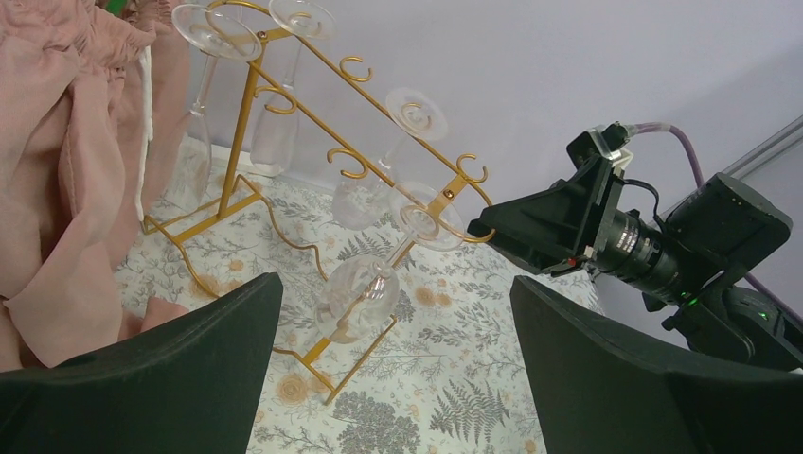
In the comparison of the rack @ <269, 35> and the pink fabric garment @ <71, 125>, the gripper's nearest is the pink fabric garment.
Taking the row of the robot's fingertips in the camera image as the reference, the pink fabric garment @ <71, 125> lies above it.
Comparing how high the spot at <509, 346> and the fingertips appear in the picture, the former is lower.
